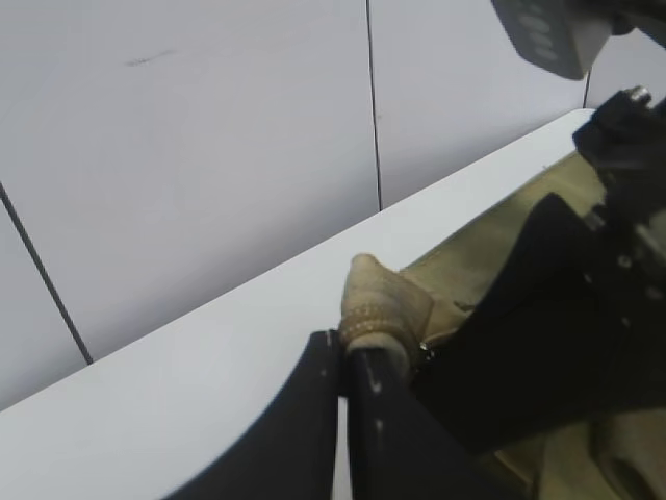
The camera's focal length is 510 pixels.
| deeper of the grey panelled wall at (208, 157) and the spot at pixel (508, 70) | spot at pixel (508, 70) |
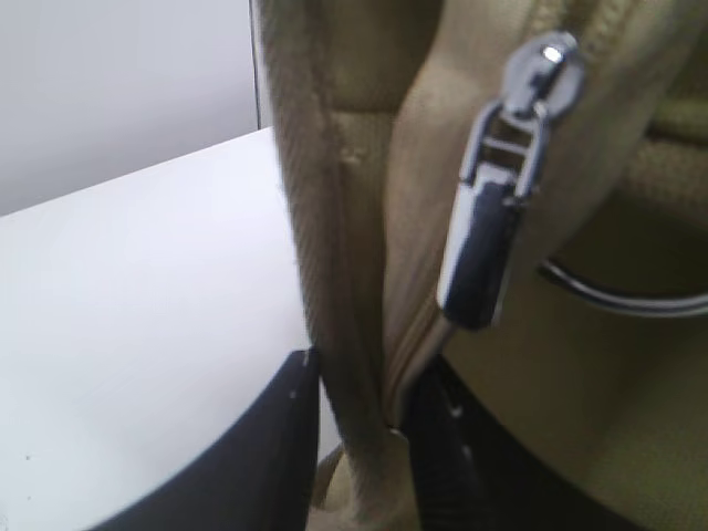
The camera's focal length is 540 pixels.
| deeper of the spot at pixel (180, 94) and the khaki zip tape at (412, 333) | spot at pixel (180, 94) |
